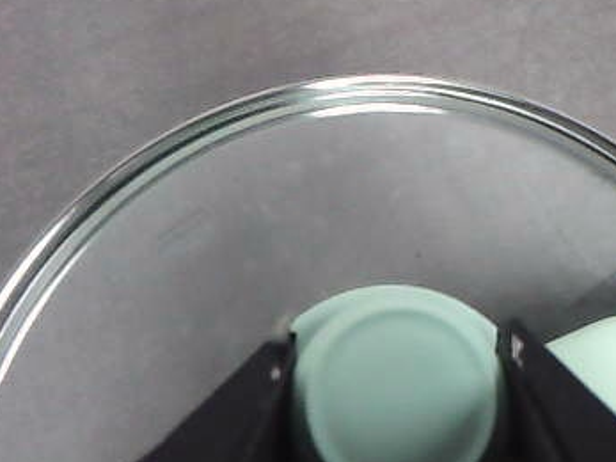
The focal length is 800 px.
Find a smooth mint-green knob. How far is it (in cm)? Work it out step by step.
Pixel: (398, 384)
Edge pixels: (295, 406), (501, 406)
Size in pixels = 501 - 295 = 206 px
Actual size ≈ 2.7 cm
Depth = focal length · actual size / size in pixels = 800 · 2.7 / 206 = 10.5 cm
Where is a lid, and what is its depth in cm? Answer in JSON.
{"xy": [162, 310], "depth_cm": 15.6}
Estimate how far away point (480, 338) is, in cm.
11.0
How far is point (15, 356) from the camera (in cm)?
15.0
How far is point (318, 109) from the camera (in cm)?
17.4
